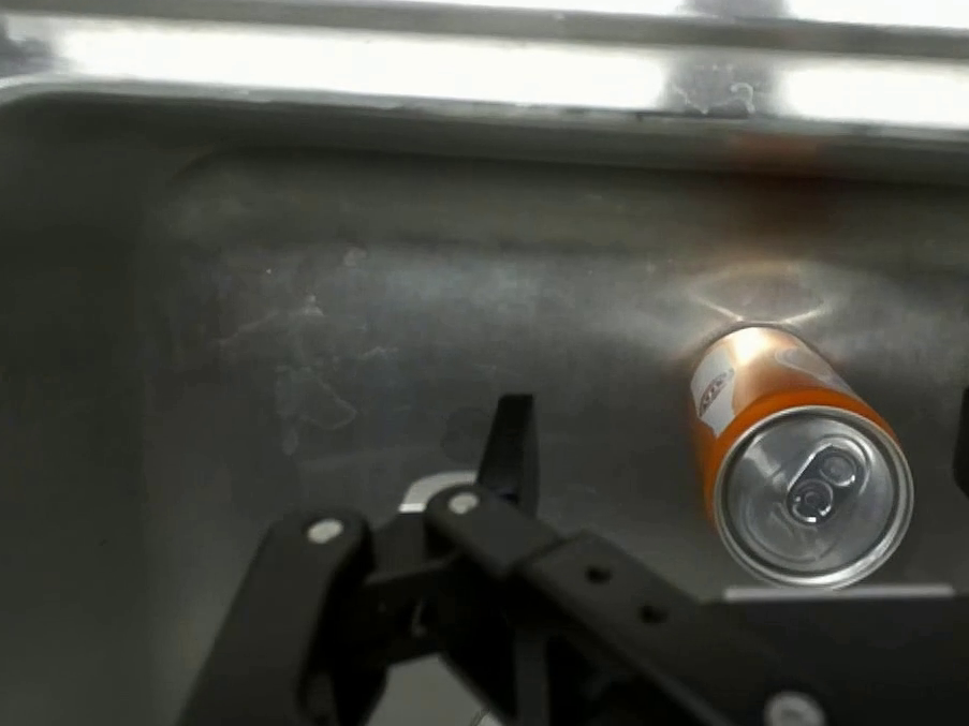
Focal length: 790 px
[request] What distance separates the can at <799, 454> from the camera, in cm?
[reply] 22.2 cm
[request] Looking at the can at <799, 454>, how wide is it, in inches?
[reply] 2.2 in
